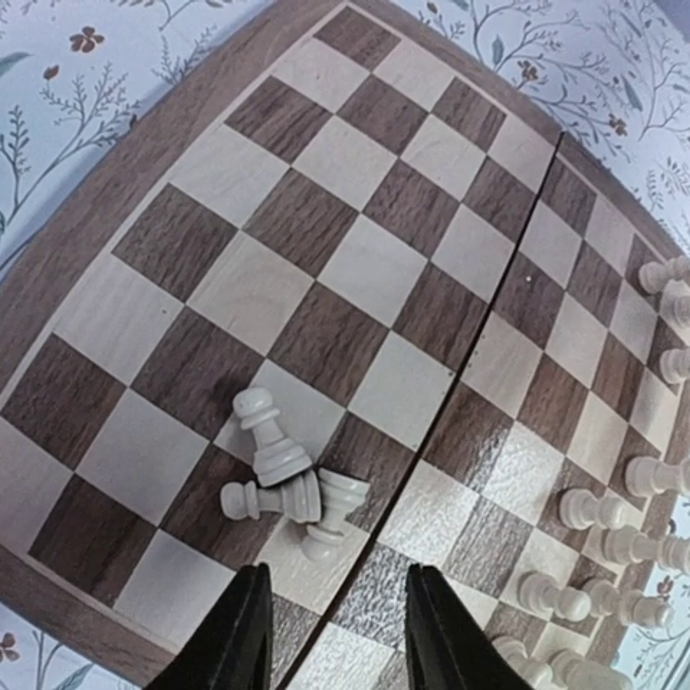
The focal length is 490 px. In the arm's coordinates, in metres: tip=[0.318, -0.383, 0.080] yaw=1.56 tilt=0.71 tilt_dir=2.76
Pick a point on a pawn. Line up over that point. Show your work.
Pawn: at (344, 492)
Going straight down, the gripper lands at: (291, 541)
Error right in the picture ~ 0.013 m
Error up in the picture ~ 0.017 m
Picture right, in the arm's axes = (cos(yaw), sin(yaw)) = (cos(1.56), sin(1.56)) = (0.011, 1.000)
Picture up, in the arm's axes = (-sin(yaw), cos(yaw)) = (-1.000, 0.011)
Move = error right * picture right + error up * picture up = 0.013 * (0.011, 1.000) + 0.017 * (-1.000, 0.011) = (-0.017, 0.013) m
Goal = tip + move = (0.318, -0.383) + (-0.017, 0.013) = (0.301, -0.370) m
Distance to move = sqrt((-0.017)**2 + 0.013**2) = 0.021 m
Lined up before moving (within 0.02 m)? 0.021 >= 0.02, so no
